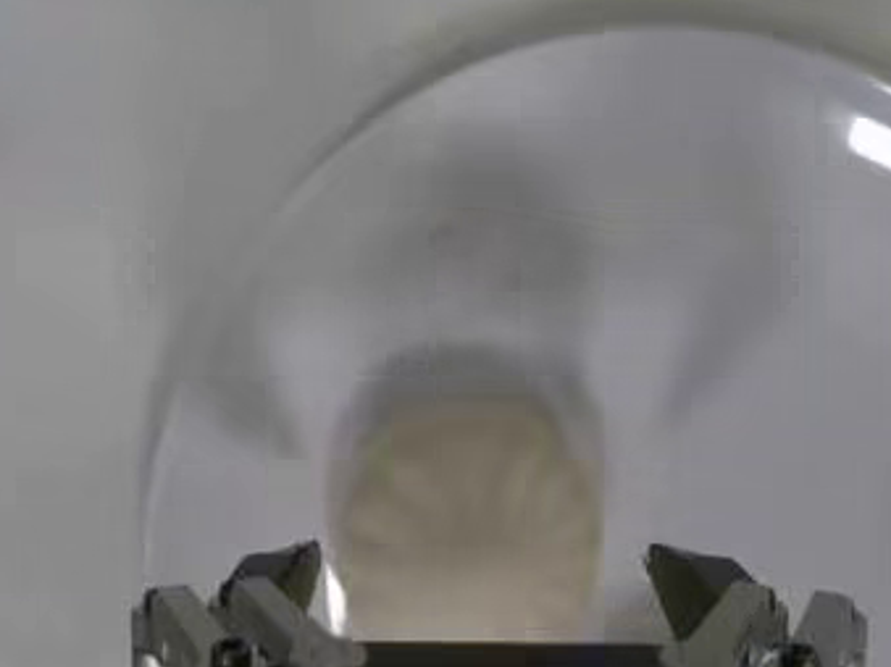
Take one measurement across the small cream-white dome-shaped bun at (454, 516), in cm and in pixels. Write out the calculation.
Actual span ~ 8.3 cm
Endpoints: (340, 516), (600, 516)
Span in the image = 600 - 340 = 260 px
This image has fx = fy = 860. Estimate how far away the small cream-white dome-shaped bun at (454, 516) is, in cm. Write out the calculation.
Distance from the camera = focal length * actual span / span in the image = 860 * 8.3 / 260 = 27.5 cm
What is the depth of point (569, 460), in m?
0.28
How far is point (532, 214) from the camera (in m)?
0.27
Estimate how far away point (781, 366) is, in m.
0.28
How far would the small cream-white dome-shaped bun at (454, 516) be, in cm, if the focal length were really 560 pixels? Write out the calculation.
Distance from the camera = focal length * actual span / span in the image = 560 * 8.3 / 260 = 17.9 cm
